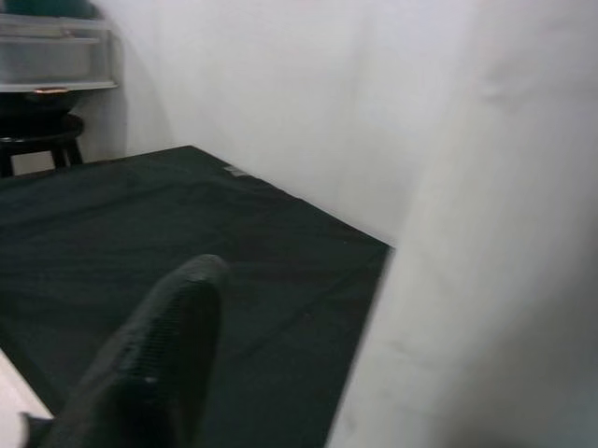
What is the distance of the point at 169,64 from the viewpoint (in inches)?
31.56

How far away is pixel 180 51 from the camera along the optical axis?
78.0 cm

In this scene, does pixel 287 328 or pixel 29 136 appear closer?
pixel 287 328

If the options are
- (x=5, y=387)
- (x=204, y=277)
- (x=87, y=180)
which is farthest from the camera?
(x=87, y=180)

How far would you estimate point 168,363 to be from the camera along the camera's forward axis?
71mm

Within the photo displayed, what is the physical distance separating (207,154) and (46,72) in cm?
37.5

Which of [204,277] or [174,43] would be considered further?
[174,43]

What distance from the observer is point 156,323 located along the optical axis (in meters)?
0.068

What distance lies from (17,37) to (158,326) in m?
0.960

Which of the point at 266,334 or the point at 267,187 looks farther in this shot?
the point at 267,187

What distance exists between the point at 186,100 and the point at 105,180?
0.777 ft

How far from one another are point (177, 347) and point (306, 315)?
395 mm

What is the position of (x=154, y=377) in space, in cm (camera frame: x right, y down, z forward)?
(-2.8, 2.9, 6.9)

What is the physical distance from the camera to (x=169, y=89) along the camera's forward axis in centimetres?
82.3

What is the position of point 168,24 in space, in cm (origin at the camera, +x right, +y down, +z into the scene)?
(-27.8, -39.8, 77.2)

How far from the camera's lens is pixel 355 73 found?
58.3 centimetres

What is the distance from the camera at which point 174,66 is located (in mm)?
799

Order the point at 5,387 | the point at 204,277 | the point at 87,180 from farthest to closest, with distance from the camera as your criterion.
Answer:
the point at 87,180 > the point at 5,387 > the point at 204,277

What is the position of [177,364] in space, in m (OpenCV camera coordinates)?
(-0.024, 0.027, 0.070)

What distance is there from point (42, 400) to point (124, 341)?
0.353m

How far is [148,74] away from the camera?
0.836m

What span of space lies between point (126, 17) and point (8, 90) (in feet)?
0.932

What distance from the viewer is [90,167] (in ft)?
2.530
